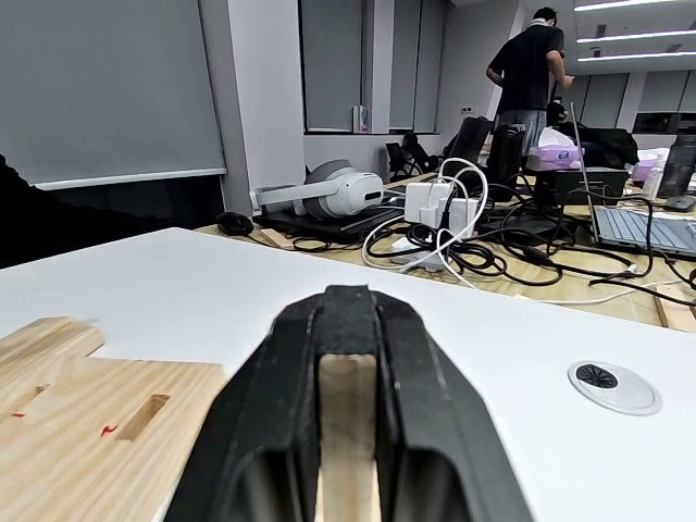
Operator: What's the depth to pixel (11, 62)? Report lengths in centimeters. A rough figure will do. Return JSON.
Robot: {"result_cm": 101}
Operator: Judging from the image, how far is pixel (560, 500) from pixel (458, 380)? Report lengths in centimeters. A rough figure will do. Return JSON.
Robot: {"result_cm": 16}
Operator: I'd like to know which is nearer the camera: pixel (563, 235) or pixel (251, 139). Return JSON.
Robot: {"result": "pixel (563, 235)"}
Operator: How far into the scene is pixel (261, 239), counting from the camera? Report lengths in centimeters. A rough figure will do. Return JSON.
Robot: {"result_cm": 63}
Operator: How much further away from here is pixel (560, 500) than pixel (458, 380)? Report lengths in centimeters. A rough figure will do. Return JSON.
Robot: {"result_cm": 10}
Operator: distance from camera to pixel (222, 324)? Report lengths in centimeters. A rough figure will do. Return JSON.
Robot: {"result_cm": 33}
